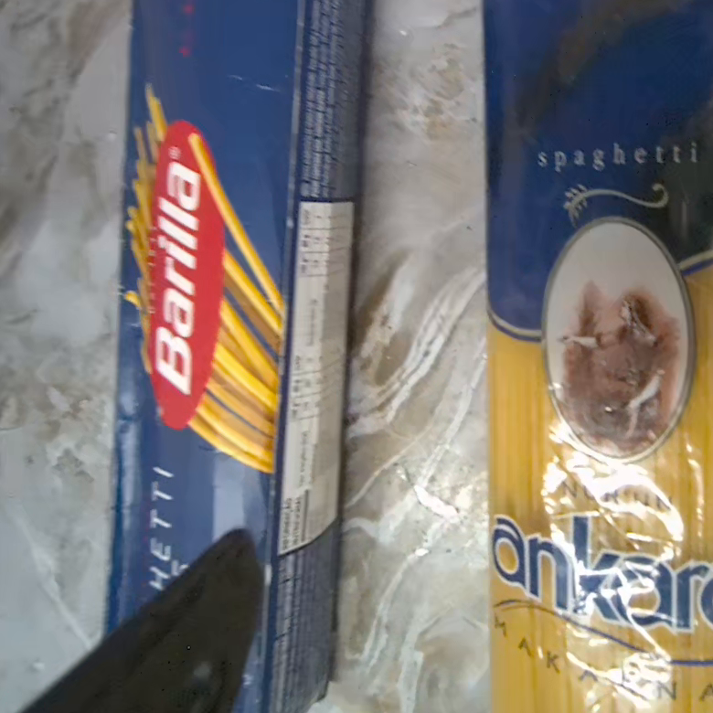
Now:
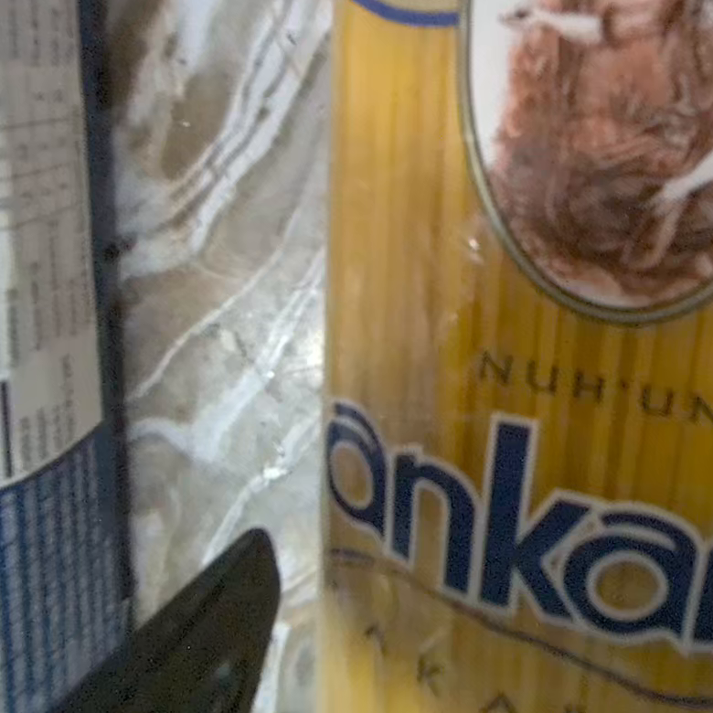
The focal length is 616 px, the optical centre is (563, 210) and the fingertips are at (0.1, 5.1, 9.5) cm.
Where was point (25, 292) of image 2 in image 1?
[319, 445]
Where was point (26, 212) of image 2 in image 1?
[323, 407]
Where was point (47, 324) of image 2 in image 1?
[324, 462]
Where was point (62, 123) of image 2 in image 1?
[338, 363]
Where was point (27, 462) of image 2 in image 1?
[310, 534]
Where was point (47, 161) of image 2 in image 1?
[331, 381]
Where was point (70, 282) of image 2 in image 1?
[333, 440]
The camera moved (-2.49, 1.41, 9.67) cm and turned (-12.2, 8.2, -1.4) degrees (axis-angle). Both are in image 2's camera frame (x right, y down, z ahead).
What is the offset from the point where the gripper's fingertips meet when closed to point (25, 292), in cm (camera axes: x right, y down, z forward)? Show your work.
Same point in image 1: (319, 445)
Lens distortion: small
Corrected for the turn = (319, 445) rotated by (12.2, -8.2, 1.4) degrees = (223, 308)
Shift in x = 223 - 25 = 198 px
Pixels from centre = 223 - 563 = -340 px
Depth = (focal length * move right - pixels from centre * move ahead) / shift = (616 * (-2.49) - (-340) * 9.67) / 198 = (-1533.84 - (-3287.8)) / 198 = 1753.96 / 198 = 8.9 cm
Right of the camera = (x - centre x) * depth / focal length = (25 - 563) * 8.9 / 616 = -7.8 cm
Down from the camera = (y - centre y) * depth / focal length = (292 - 210) * 8.9 / 616 = 1.2 cm
Offset = (right, down, depth) - fingertips = (-7.8, 1.2, 8.9) - (0.1, 5.1, 9.5) = (-7.9, -3.9, -0.6) cm
Is that point where the fingertips would close? no
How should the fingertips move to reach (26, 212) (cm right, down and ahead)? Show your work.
Same point in image 1: (323, 407)
Lens distortion: small
Corrected for the turn = (323, 407) rotated by (12.2, -8.2, 1.4) degrees = (225, 271)
Shift in x = 225 - 26 = 199 px
Pixels from centre = 225 - 563 = -338 px
Depth = (focal length * move right - pixels from centre * move ahead) / shift = (616 * (-2.49) - (-338) * 9.67) / 199 = (-1533.84 - (-3268.46)) / 199 = 1734.62 / 199 = 8.7 cm
Right of the camera = (x - centre x) * depth / focal length = (26 - 563) * 8.7 / 616 = -7.6 cm
Down from the camera = (y - centre y) * depth / focal length = (212 - 210) * 8.7 / 616 = 0.0 cm
Offset = (right, down, depth) - fingertips = (-7.6, 0.0, 8.7) - (0.1, 5.1, 9.5) = (-7.7, -5.1, -0.8) cm
Is that point where the fingertips would close? no
